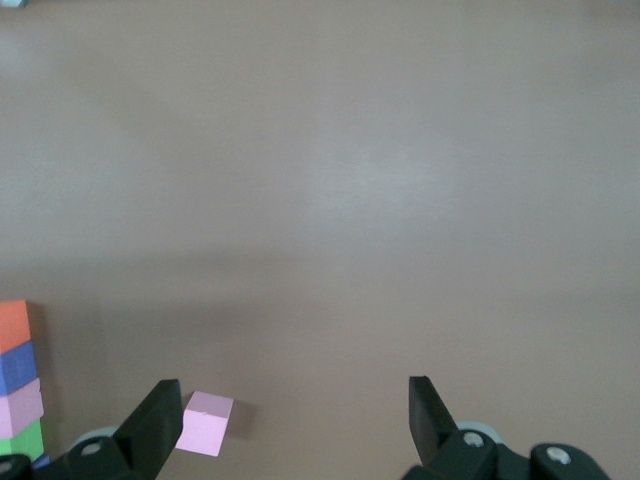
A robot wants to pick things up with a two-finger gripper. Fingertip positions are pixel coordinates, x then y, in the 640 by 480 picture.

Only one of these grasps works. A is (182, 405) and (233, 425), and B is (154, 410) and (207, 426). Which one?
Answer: A

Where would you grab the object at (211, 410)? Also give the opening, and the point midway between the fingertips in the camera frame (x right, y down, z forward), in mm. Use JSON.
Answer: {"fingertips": [[182, 432], [235, 410]], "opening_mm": 88, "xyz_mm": [-172, 273, 582]}

